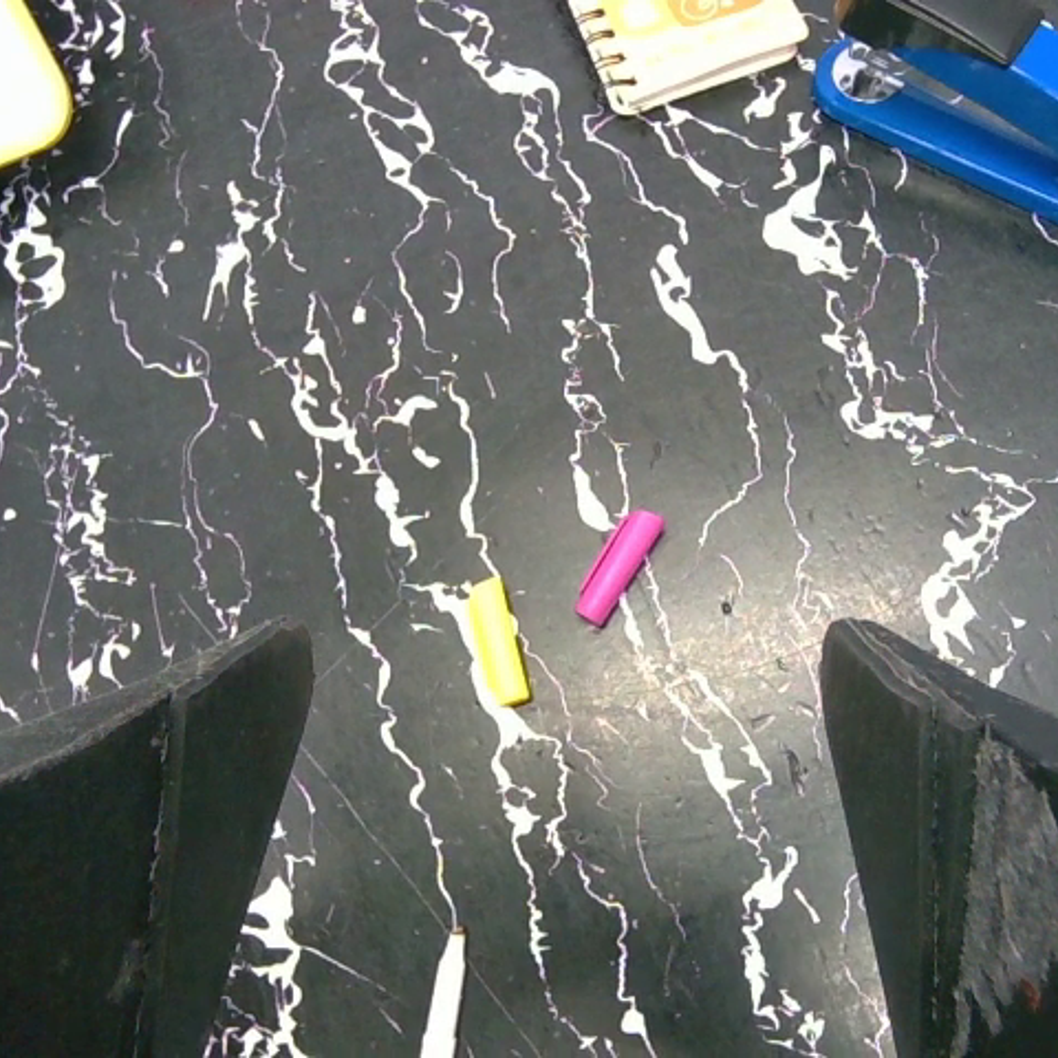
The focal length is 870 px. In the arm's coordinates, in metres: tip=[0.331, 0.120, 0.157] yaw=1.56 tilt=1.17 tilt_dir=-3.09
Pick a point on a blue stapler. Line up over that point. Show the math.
Blue stapler: pixel (975, 87)
Going straight down, the gripper lands at: (646, 709)
Gap right in the picture ≈ 0.121 m
Gap up in the picture ≈ 0.202 m
Picture right, in the arm's axes = (cos(yaw), sin(yaw)) = (cos(1.56), sin(1.56)) = (0.011, 1.000)
Picture up, in the arm's axes = (-sin(yaw), cos(yaw)) = (-1.000, 0.011)
Move = gap right × picture right + gap up × picture up = 0.121 × (0.011, 1.000) + 0.202 × (-1.000, 0.011) = (-0.201, 0.123) m
Goal = tip + move = (0.331, 0.120) + (-0.201, 0.123) = (0.130, 0.243) m
Length of the move = √((-0.201)² + 0.123²) = 0.236 m
Lined up already (within 0.02 m)? 0.236 ≥ 0.02, so no
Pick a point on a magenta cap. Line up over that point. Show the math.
Magenta cap: pixel (642, 527)
Going straight down, the gripper lands at: (646, 709)
Gap right in the picture ≈ 0.001 m
Gap up in the picture ≈ 0.059 m
Picture right, in the arm's axes = (cos(yaw), sin(yaw)) = (cos(1.56), sin(1.56)) = (0.011, 1.000)
Picture up, in the arm's axes = (-sin(yaw), cos(yaw)) = (-1.000, 0.011)
Move = gap right × picture right + gap up × picture up = 0.001 × (0.011, 1.000) + 0.059 × (-1.000, 0.011) = (-0.059, 0.002) m
Goal = tip + move = (0.331, 0.120) + (-0.059, 0.002) = (0.272, 0.122) m
Length of the move = √((-0.059)² + 0.002²) = 0.059 m
Lined up already (within 0.02 m)? 0.059 ≥ 0.02, so no
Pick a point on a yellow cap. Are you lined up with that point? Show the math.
Yellow cap: pixel (494, 638)
Going straight down, the gripper lands at: (646, 709)
Gap right in the picture ≈ -0.049 m
Gap up in the picture ≈ 0.023 m
Picture right, in the arm's axes = (cos(yaw), sin(yaw)) = (cos(1.56), sin(1.56)) = (0.011, 1.000)
Picture up, in the arm's axes = (-sin(yaw), cos(yaw)) = (-1.000, 0.011)
Move = gap right × picture right + gap up × picture up = -0.049 × (0.011, 1.000) + 0.023 × (-1.000, 0.011) = (-0.024, -0.049) m
Goal = tip + move = (0.331, 0.120) + (-0.024, -0.049) = (0.307, 0.071) m
Length of the move = √((-0.024)² + (-0.049)²) = 0.055 m
Lined up (within 0.02 m)? 0.055 ≥ 0.02, so no
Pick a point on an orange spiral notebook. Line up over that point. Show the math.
Orange spiral notebook: pixel (657, 49)
Going straight down, the gripper lands at: (646, 709)
Gap right in the picture ≈ 0.011 m
Gap up in the picture ≈ 0.257 m
Picture right, in the arm's axes = (cos(yaw), sin(yaw)) = (cos(1.56), sin(1.56)) = (0.011, 1.000)
Picture up, in the arm's axes = (-sin(yaw), cos(yaw)) = (-1.000, 0.011)
Move = gap right × picture right + gap up × picture up = 0.011 × (0.011, 1.000) + 0.257 × (-1.000, 0.011) = (-0.257, 0.014) m
Goal = tip + move = (0.331, 0.120) + (-0.257, 0.014) = (0.074, 0.134) m
Length of the move = √((-0.257)² + 0.014²) = 0.257 m
Lined up already (within 0.02 m)? 0.257 ≥ 0.02, so no
